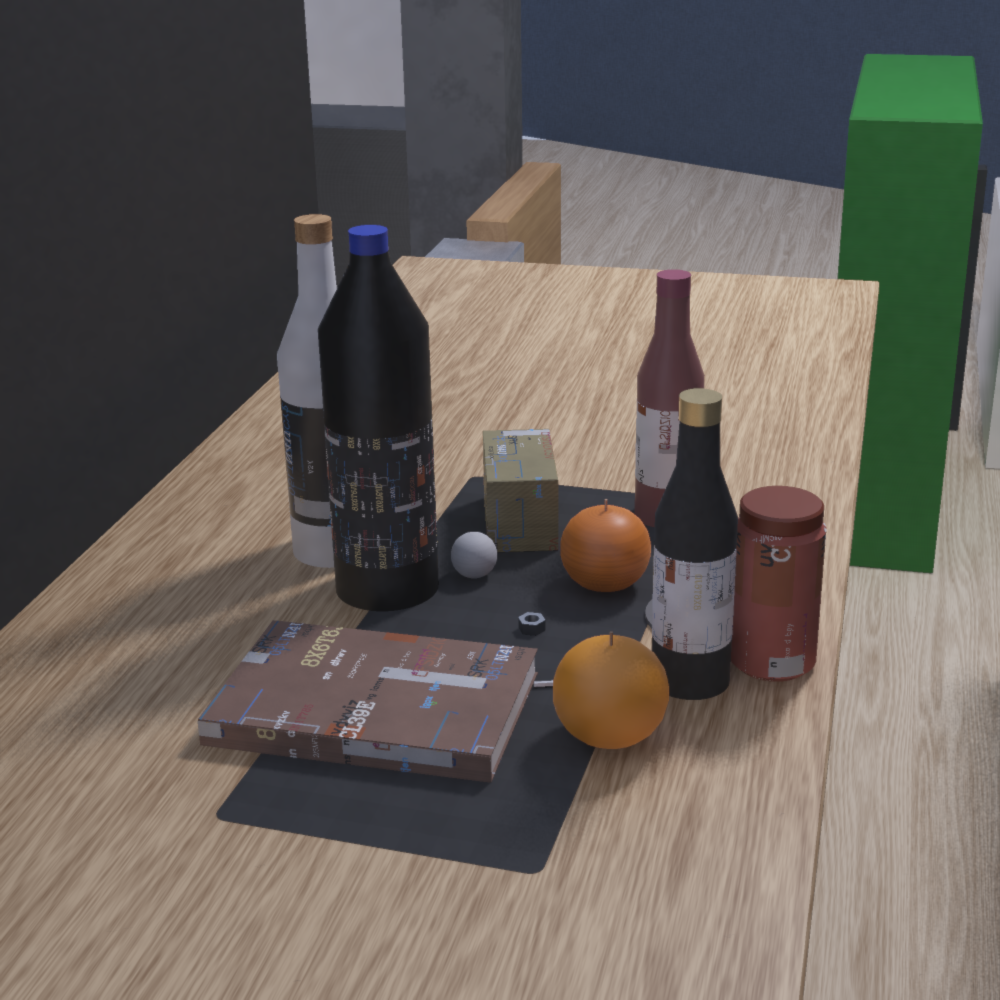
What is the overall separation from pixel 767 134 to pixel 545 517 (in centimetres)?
400.1

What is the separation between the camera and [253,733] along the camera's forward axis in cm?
111.4

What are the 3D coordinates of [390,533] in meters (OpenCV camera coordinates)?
(-0.089, 0.027, 1.276)

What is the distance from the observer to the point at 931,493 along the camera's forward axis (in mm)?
2566

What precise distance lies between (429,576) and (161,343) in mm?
649

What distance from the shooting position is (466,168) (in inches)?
116.19

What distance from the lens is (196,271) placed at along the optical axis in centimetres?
189.2

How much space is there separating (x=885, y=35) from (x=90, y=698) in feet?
13.542

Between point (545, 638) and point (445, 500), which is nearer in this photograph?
point (545, 638)

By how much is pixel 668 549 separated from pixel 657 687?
10.4 centimetres

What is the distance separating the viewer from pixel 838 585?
1.333m

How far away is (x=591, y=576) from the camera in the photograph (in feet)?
4.257

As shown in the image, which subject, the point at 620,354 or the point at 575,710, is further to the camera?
the point at 620,354

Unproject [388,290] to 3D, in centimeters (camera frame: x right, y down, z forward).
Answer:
(-8.6, -16.2, 121.4)

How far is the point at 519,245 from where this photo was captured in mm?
2699

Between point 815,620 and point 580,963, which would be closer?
point 580,963

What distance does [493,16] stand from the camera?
2.822 meters
